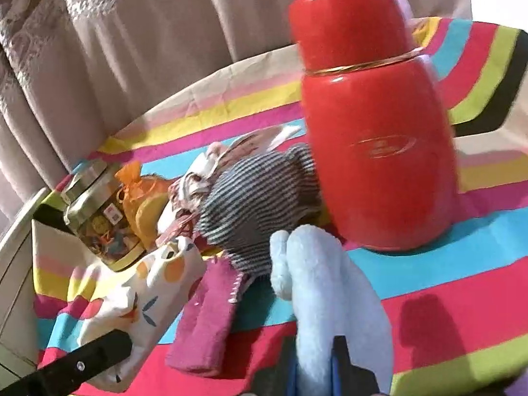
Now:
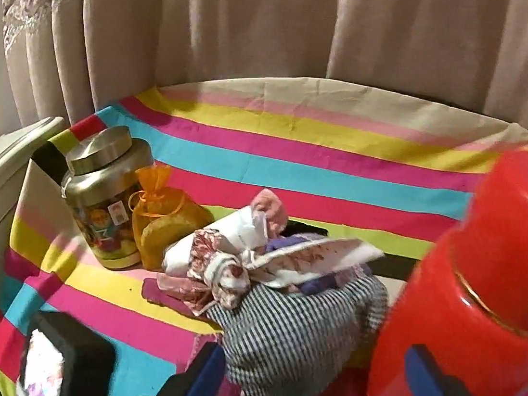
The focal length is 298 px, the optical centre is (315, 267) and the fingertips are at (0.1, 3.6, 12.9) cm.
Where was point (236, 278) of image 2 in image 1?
[198, 182]
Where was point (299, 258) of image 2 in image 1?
[239, 155]
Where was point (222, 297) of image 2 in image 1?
[195, 206]
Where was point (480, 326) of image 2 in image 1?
[356, 80]
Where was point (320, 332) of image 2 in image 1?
[259, 174]
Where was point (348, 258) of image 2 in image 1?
[275, 140]
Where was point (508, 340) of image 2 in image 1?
[380, 72]
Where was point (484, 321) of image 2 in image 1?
[355, 75]
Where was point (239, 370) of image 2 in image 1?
[212, 231]
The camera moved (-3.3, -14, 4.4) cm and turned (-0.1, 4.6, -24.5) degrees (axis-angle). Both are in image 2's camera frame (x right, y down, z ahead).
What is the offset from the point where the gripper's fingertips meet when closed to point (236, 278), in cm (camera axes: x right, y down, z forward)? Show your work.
In image 1: (198, 182)
Lens distortion: too large to triangulate
Estimated depth ≈ 22.1 cm
Right of the camera ≈ -6.0 cm
Down from the camera ≈ 0.9 cm
From the fingertips = (right, down, depth) − fingertips = (-6.0, 0.9, 22.1) − (0.1, 3.6, 12.9) = (-6.1, -2.7, 9.2) cm
Would closing now pinch that exact spot? no
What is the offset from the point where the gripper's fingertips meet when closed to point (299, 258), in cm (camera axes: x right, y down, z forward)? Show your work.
In image 1: (239, 155)
Lens distortion: too large to triangulate
Estimated depth ≈ 24.5 cm
Right of the camera = (x − centre x) × depth ÷ focal length = (299 − 315) × 24.5 ÷ 298 = -1.3 cm
Down from the camera = (y − centre y) × depth ÷ focal length = (258 − 267) × 24.5 ÷ 298 = -0.7 cm
From the fingertips = (right, down, depth) − fingertips = (-1.3, -0.7, 24.5) − (0.1, 3.6, 12.9) = (-1.4, -4.3, 11.6) cm
Would closing now pinch that exact spot? no
